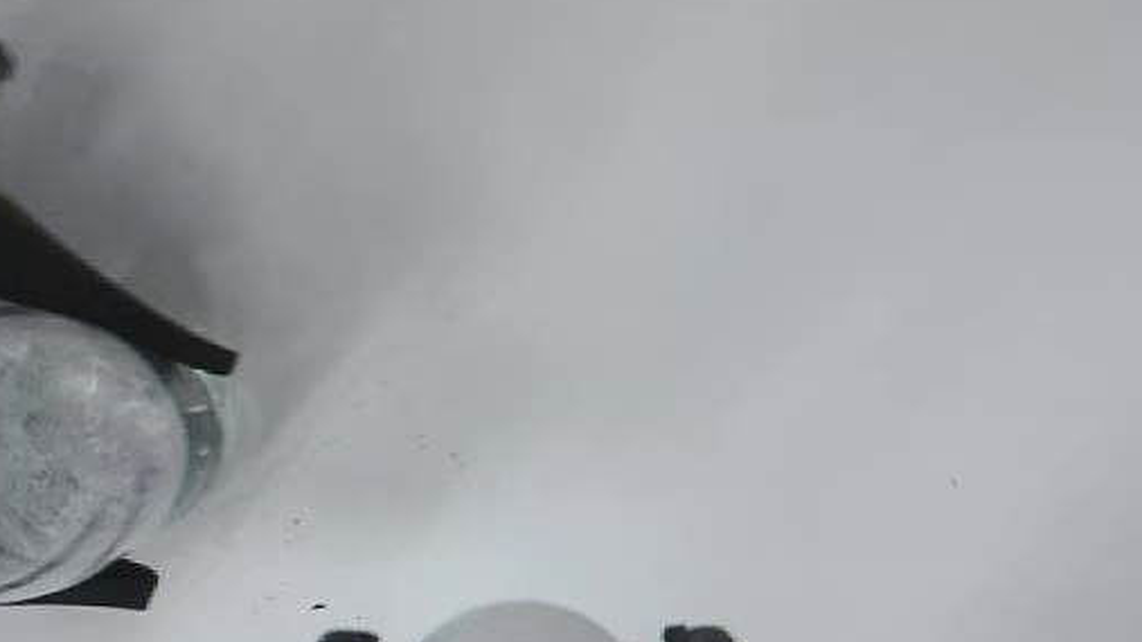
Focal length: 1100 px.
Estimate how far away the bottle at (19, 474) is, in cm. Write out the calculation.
Physical size: about 5.7 cm
Edge pixels: (19, 309), (19, 600)
Size in pixels = 600 - 309 = 291 px
Depth = focal length * physical size / size in pixels = 1100 * 5.7 / 291 = 21.5 cm
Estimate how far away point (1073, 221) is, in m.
0.336
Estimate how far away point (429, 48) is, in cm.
32.1
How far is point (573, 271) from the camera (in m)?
0.330
